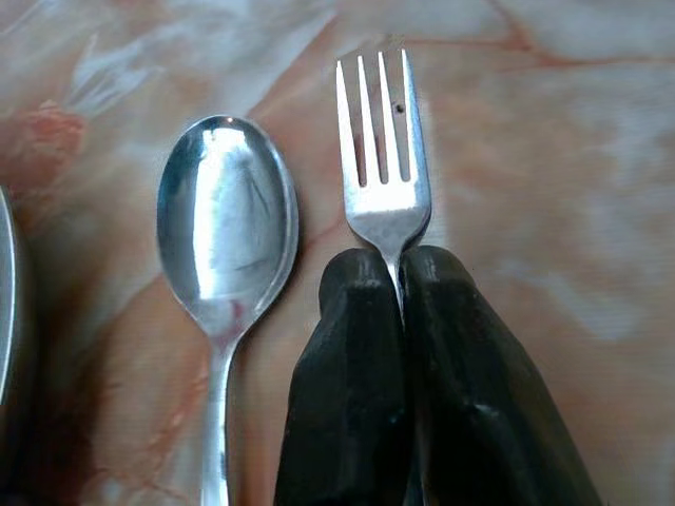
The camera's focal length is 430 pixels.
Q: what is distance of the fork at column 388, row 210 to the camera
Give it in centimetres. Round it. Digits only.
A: 12
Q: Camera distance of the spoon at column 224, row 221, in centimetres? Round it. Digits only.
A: 11
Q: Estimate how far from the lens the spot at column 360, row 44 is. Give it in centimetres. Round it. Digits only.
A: 15
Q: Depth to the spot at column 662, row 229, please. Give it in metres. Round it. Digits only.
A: 0.10
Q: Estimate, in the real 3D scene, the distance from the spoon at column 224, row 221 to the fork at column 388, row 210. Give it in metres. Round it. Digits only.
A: 0.05
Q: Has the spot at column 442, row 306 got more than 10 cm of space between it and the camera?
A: No
